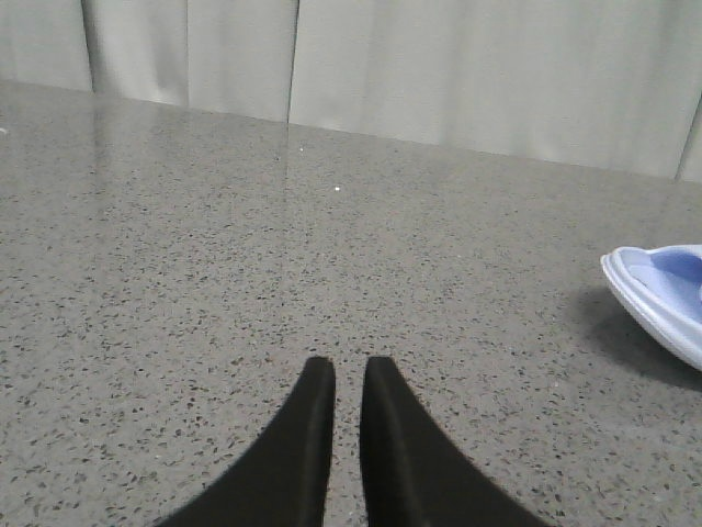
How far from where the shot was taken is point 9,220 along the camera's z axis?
0.335m

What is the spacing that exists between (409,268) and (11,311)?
0.212 metres

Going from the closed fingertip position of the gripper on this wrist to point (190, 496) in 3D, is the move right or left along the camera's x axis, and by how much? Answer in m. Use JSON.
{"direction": "left", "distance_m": 0.052}

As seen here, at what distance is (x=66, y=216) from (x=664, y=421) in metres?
0.348

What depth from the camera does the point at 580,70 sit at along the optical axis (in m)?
0.573

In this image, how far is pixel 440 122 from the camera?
61.3cm

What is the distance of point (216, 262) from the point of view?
317 millimetres

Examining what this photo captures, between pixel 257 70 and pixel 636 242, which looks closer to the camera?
pixel 636 242

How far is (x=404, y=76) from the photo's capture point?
1.941 ft

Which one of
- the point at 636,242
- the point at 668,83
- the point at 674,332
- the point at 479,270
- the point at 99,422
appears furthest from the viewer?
the point at 668,83

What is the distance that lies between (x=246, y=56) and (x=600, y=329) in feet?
1.534

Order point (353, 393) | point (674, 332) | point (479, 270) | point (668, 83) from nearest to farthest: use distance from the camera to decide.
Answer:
point (353, 393) → point (674, 332) → point (479, 270) → point (668, 83)

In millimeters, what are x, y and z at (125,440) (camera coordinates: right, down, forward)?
(-80, 71, 194)

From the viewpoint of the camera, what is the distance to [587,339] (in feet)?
0.946

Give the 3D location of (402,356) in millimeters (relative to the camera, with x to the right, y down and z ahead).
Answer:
(24, 54, 256)

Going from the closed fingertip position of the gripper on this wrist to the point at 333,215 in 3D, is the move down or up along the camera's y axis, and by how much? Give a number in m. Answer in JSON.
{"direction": "up", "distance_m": 0.052}

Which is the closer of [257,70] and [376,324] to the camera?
[376,324]

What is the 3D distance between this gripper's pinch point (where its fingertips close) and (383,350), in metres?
0.145

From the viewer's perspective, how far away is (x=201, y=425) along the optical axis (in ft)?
0.671

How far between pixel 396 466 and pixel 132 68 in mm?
657

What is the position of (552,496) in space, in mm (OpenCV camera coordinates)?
(71, 90, 194)

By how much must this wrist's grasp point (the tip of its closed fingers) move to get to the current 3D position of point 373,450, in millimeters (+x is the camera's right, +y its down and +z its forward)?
(4, 3, -23)

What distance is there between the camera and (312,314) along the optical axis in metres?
0.279

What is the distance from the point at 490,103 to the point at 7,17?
558 mm

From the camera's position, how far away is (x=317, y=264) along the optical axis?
33.0 cm

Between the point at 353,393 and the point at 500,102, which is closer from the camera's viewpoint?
the point at 353,393
